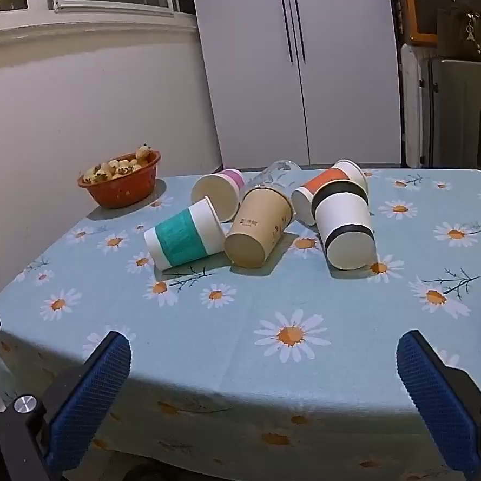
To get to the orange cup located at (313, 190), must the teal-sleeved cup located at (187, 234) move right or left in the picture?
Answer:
right
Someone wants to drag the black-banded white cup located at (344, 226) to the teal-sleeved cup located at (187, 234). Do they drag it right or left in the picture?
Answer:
left
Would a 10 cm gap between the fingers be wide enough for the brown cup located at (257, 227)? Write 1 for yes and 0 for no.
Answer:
1
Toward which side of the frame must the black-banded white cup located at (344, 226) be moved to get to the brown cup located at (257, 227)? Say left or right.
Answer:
left
